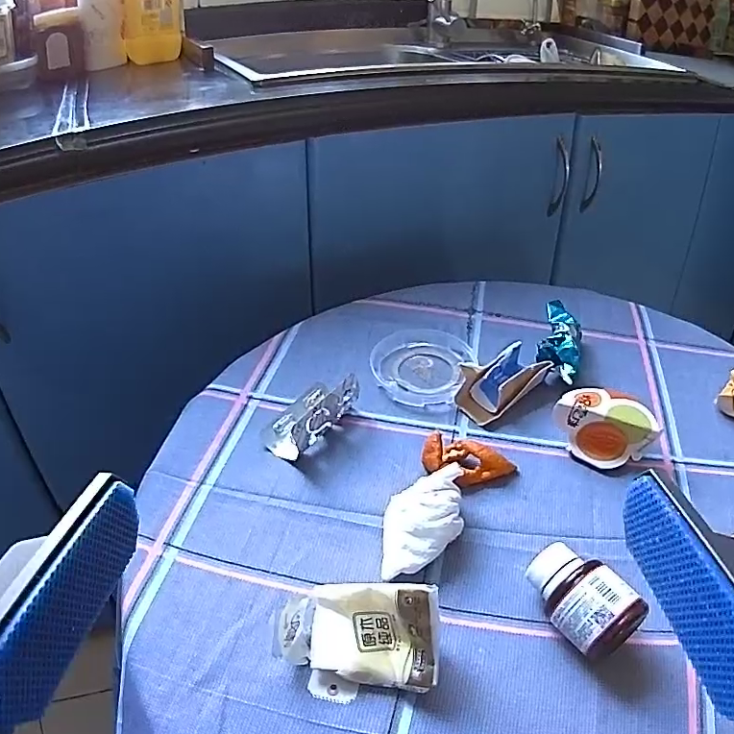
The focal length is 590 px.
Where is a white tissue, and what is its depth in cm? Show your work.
Location: (421, 519)
Edges: (382, 522), (463, 522)
Span in the image = 463 - 382 = 81 px
Real span ≈ 4.8 cm
Distance = focal length · real span / span in the image = 590 · 4.8 / 81 = 35.0 cm
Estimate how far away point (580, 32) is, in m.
1.149
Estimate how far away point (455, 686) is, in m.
0.272
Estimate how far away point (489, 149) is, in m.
0.680
